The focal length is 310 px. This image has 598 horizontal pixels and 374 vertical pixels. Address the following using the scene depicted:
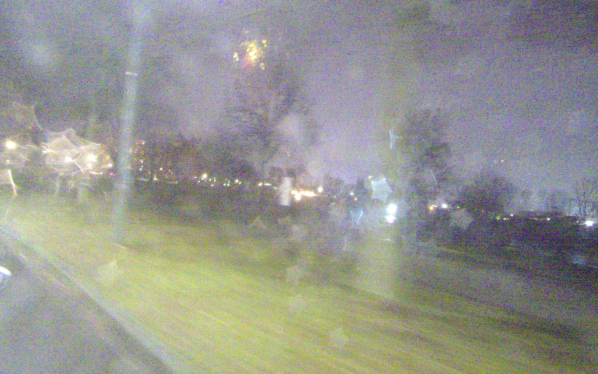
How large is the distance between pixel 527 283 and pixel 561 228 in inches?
327

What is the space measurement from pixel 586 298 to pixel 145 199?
1886cm

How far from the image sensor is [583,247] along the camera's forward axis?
12.0 meters

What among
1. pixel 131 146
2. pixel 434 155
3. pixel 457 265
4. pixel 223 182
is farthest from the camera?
pixel 223 182

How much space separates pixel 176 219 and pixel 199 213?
2.90 metres

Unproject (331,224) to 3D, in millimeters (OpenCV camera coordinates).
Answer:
(1515, 1357, 15037)

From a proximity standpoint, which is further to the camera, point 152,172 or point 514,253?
point 152,172

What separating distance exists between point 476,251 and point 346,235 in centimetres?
467

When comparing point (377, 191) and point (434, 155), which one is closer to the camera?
point (377, 191)

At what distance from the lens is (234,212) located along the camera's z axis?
15.4 meters

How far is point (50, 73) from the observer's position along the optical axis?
9412 millimetres

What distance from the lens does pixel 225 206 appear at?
18.1m

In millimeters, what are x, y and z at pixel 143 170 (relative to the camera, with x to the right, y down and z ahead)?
(-29427, -4551, 57535)

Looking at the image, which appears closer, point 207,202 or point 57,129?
point 57,129

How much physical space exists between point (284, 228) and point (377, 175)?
7.60 meters

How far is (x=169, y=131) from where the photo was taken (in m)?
11.1

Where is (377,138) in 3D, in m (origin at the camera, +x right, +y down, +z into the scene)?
(0.98, -0.70, 3.90)

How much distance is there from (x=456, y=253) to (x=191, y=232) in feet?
26.0

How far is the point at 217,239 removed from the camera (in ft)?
26.8

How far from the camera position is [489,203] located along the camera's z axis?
1572 inches

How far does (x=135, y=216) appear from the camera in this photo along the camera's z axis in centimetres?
1047

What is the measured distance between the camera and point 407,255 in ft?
28.0

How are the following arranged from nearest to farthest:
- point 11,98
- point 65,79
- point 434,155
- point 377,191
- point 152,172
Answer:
point 377,191
point 65,79
point 11,98
point 434,155
point 152,172
